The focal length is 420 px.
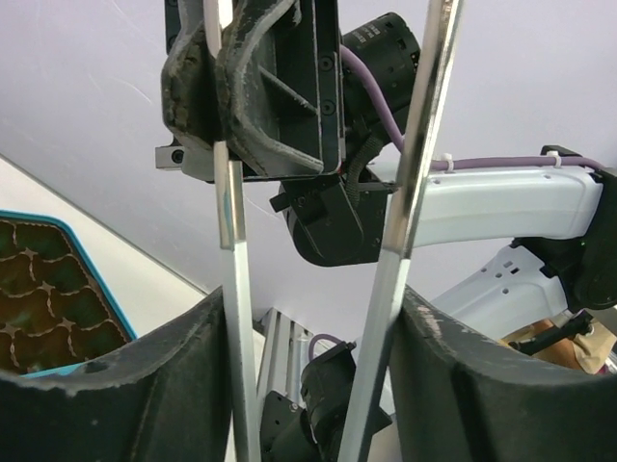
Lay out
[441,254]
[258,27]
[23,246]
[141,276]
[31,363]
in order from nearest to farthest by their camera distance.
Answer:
[258,27] → [31,363] → [23,246] → [141,276] → [441,254]

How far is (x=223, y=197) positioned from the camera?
103mm

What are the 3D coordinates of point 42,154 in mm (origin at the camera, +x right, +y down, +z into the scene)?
(-404, -117, 640)

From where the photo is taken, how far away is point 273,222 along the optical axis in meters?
0.675

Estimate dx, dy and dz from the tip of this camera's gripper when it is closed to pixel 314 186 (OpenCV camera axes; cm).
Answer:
(0.2, -4.7, 10.9)

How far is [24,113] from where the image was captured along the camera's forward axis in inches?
24.43

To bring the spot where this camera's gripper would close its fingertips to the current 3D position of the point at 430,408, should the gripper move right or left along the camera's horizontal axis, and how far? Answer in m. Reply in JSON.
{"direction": "right", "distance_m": 0.025}

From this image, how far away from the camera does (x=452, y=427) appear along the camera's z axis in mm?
76

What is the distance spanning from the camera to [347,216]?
0.264 m

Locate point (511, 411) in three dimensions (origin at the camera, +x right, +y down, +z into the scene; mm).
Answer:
(26, 23, 53)

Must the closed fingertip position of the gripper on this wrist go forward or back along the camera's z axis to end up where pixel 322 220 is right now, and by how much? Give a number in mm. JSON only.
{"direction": "forward", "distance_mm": 114}

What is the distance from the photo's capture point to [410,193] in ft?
0.338

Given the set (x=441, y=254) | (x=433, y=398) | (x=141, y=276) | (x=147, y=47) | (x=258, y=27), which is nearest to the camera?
(x=433, y=398)

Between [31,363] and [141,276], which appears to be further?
[141,276]

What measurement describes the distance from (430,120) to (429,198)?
0.209 meters

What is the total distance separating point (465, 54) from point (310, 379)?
1.610 feet

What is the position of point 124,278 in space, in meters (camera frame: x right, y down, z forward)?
(-0.229, 0.060, 0.524)

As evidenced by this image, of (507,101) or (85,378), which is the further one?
(507,101)

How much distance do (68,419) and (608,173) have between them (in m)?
0.384

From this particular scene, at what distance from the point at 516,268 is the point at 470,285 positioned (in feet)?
0.141

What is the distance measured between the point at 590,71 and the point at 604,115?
7.3 centimetres

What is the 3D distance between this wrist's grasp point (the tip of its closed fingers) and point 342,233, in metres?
0.122

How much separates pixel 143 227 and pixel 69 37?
290 millimetres

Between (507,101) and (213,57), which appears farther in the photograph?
(507,101)

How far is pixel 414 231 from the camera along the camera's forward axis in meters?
0.105

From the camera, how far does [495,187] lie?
0.305 meters

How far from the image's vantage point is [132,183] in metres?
0.655
